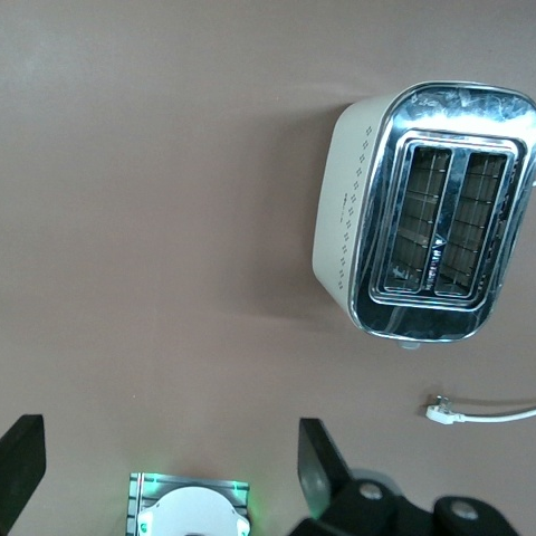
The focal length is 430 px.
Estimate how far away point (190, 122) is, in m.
0.552
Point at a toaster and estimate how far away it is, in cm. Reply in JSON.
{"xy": [430, 168], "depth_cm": 41.9}
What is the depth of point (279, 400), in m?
0.663
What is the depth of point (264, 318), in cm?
62.6
